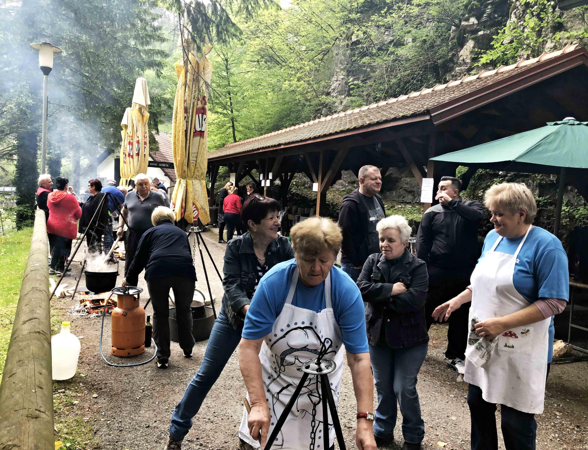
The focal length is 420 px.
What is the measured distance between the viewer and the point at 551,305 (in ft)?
7.18

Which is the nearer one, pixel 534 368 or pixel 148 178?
pixel 534 368

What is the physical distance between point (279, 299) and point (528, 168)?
6.93 metres

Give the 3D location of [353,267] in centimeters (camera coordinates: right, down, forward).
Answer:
(66, 47, 459)

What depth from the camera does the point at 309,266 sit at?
5.83 ft

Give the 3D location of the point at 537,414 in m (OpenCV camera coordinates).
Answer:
(2.21, 1.72, 3.77)

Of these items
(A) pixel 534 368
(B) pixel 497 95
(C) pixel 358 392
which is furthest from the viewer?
(B) pixel 497 95

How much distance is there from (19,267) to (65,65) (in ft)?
44.4

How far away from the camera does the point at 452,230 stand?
4641 millimetres

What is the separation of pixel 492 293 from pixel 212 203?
17.6 metres

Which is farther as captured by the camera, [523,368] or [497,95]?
[497,95]

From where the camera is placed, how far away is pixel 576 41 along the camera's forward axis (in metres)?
10.6

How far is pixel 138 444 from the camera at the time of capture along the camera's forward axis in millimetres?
3074

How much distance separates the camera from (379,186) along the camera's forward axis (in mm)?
4375

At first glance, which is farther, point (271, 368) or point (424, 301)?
point (424, 301)

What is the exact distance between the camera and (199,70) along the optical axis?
502 cm

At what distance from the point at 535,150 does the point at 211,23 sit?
4.05 meters

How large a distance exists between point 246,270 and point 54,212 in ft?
22.7

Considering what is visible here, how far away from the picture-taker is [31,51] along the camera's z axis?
18969 mm

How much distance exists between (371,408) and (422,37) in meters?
20.1

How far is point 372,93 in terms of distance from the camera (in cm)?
2044

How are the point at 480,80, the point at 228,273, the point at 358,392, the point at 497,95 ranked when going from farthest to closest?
the point at 480,80
the point at 497,95
the point at 228,273
the point at 358,392

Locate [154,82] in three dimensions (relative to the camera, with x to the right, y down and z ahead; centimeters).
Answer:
(-1098, -1125, 3278)
